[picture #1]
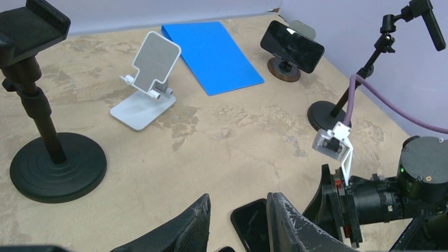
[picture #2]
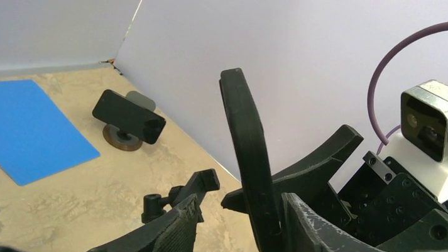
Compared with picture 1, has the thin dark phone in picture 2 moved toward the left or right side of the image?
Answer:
left
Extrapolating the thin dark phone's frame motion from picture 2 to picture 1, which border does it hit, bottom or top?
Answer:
top
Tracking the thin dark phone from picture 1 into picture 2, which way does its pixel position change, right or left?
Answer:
left
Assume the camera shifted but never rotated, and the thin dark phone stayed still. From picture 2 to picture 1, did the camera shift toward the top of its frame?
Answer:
no
